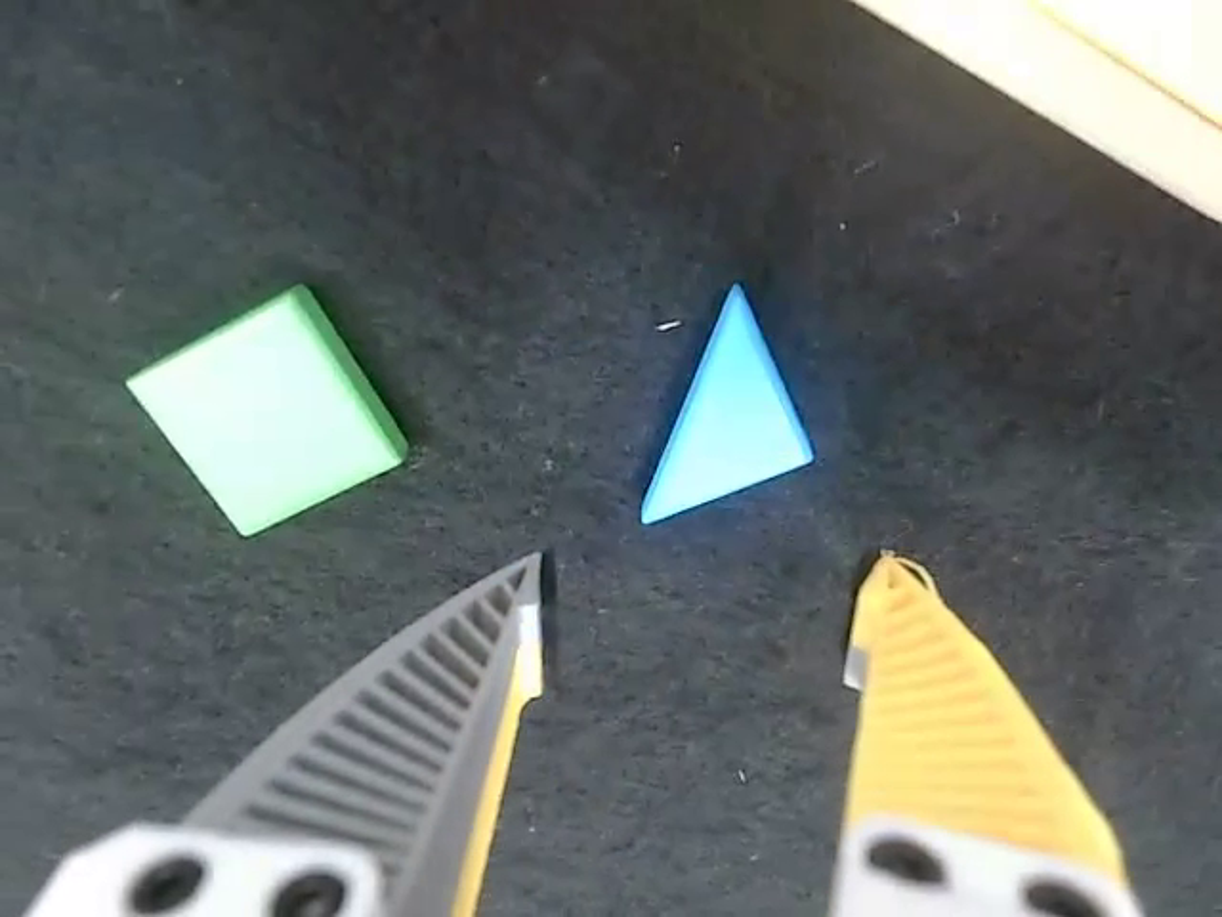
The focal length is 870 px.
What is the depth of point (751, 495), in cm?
17.1
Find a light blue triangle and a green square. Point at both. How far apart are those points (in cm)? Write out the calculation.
Light blue triangle: at (728, 413), depth ≈ 15.7 cm
Green square: at (268, 409), depth ≈ 15.7 cm
Offset across the image ≈ 8.3 cm
Depth offset = 15.7 − 15.7 = 0.0 cm
Distance = √(offset across the image² + depth offset²) = √(8.3² + 0.0²) = 8.3 cm
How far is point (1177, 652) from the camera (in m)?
0.18
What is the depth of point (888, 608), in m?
0.11
